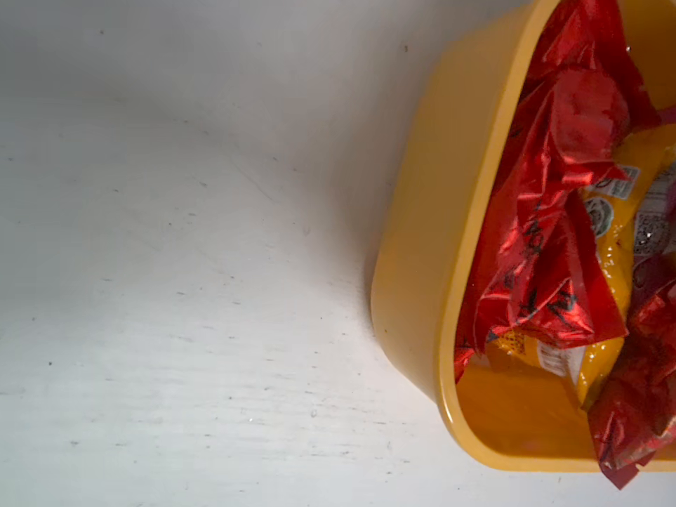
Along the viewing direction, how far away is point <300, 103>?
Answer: 171 millimetres
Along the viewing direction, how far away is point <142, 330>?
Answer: 159 millimetres
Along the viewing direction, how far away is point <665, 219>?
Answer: 184 millimetres
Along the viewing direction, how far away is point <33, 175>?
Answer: 141 millimetres
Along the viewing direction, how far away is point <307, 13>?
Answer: 168 millimetres
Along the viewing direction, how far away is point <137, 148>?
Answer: 151 millimetres
